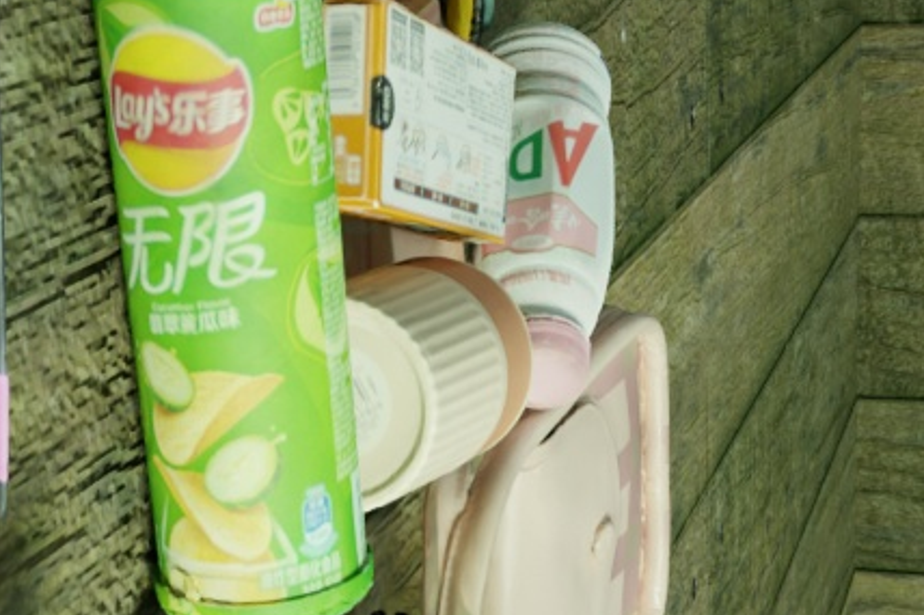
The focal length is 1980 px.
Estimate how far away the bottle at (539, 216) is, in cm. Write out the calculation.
Opposite edges: (556, 23), (539, 409)
Actual span ~ 17.3 cm
Span in pixels = sqrt((556 - 539)**2 + (409 - 23)**2) = 386 px
Depth = focal length * actual span / span in pixels = 1980 * 17.3 / 386 = 88.7 cm
